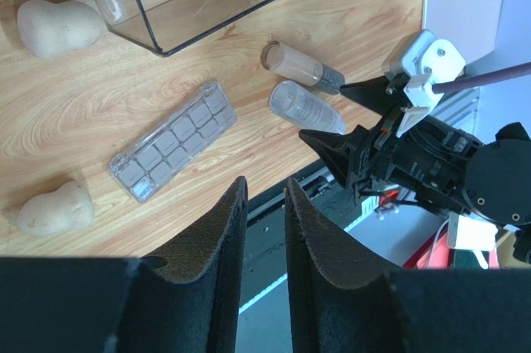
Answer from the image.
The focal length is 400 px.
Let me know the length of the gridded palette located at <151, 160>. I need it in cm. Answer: At its longest, the gridded palette located at <151, 160> measures roughly 12.8 cm.
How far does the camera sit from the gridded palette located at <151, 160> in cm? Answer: The camera sees the gridded palette located at <151, 160> at a depth of 36.9 cm.
